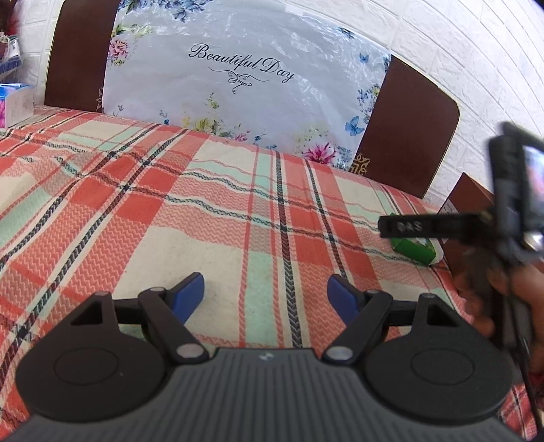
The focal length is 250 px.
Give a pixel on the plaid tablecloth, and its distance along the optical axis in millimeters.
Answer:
(204, 217), 203 millimeters

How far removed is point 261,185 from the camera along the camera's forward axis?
0.275 meters

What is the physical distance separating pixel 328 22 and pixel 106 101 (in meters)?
0.397

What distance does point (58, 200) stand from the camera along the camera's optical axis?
158mm

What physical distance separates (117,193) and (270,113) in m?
0.279

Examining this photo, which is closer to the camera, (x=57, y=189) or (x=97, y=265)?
(x=97, y=265)

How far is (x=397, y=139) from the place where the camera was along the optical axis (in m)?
0.412

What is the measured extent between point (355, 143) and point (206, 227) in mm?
335

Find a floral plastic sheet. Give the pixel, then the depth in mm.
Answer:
[244,85], 358 mm

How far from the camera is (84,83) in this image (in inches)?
12.78

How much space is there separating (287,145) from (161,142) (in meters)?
0.215

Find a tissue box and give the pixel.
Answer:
[15, 102]

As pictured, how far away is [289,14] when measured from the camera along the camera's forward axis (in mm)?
296

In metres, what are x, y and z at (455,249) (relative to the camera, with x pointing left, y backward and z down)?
(-0.258, -0.270, 0.041)

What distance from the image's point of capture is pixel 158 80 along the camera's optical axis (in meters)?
0.342

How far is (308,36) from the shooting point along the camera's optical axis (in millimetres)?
316

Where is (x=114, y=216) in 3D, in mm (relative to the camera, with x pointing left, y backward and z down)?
(113, -170, -2)

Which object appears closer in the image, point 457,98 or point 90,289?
point 90,289

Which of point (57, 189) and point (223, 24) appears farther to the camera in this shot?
point (223, 24)

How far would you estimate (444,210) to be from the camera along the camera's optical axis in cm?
33.4
